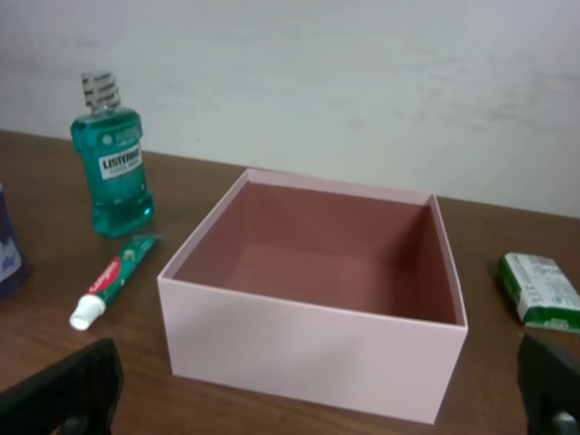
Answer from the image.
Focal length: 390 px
If the fingertips moved straight toward the toothpaste tube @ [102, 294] and could travel 70 cm, would they reach it? (yes/no)
Yes
From the teal mouthwash bottle, is the gripper toward the left or right edge of the image?
Right
To be placed on the toothpaste tube, does the teal mouthwash bottle have to go down or up in the frame?
Down
